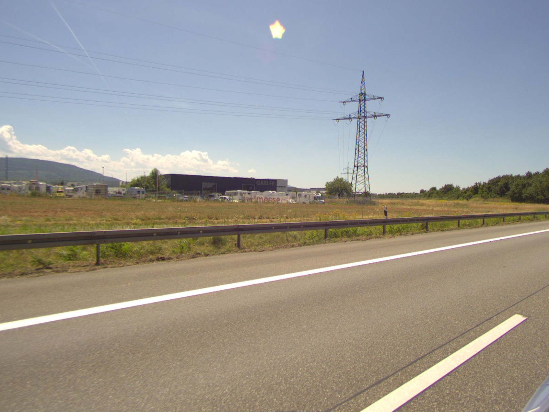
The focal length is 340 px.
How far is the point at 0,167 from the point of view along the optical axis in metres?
3.17

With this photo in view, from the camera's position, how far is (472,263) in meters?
8.03

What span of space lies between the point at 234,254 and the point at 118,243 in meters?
3.45

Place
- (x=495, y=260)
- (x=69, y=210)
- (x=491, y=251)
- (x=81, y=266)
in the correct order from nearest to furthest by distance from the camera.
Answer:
(x=81, y=266)
(x=495, y=260)
(x=491, y=251)
(x=69, y=210)

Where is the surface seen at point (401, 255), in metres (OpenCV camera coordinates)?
(3.68, 1.39, 9.69)

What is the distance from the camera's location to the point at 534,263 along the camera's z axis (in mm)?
7945

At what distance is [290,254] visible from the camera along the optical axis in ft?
31.3

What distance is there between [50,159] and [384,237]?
13.2 meters

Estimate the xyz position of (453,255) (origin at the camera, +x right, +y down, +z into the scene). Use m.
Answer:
(4.91, 1.31, 9.12)

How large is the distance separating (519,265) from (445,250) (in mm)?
2647

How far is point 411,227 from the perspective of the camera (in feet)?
58.5

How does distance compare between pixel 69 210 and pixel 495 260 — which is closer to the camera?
pixel 495 260

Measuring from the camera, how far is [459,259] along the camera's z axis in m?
8.66

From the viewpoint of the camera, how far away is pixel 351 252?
32.6 feet

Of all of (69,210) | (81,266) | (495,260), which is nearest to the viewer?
(81,266)

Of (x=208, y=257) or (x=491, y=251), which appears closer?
(x=208, y=257)

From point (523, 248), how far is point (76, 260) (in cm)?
1344

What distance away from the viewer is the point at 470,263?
7.96m

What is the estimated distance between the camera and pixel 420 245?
37.1ft

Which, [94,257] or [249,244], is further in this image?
[249,244]

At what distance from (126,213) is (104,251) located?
798cm

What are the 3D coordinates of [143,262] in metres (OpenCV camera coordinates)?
(-3.14, 1.32, 8.40)

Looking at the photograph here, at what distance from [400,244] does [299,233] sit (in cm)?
524
